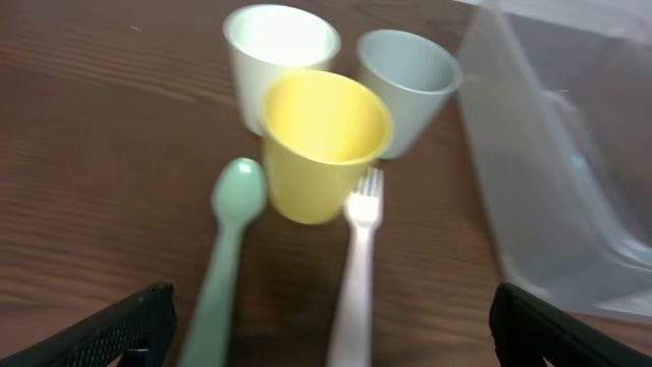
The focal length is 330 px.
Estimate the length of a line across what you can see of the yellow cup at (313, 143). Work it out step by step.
Actual size ≈ 6.8 cm
Edge pixels: (262, 106), (359, 176)
Size in the image = √((359 - 262)² + (176 - 106)²) = 120 px
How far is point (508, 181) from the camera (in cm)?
24.9
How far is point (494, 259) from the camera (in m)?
0.25
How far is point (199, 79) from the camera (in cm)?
31.1
